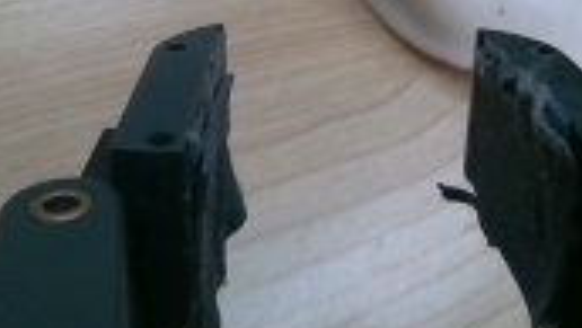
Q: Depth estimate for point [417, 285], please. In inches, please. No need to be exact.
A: 5
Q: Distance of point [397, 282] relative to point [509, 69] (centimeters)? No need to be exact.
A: 6
